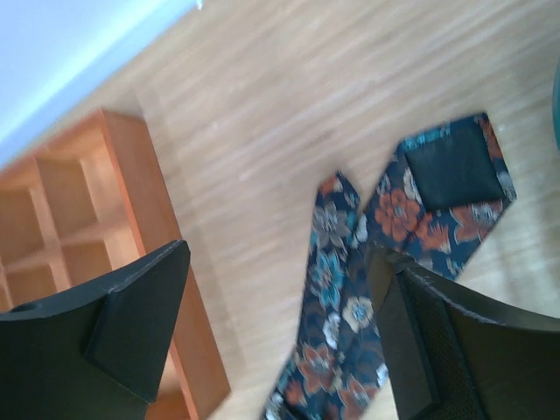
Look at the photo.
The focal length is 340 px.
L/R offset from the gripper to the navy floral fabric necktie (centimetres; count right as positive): 9
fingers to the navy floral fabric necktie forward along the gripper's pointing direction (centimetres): 6
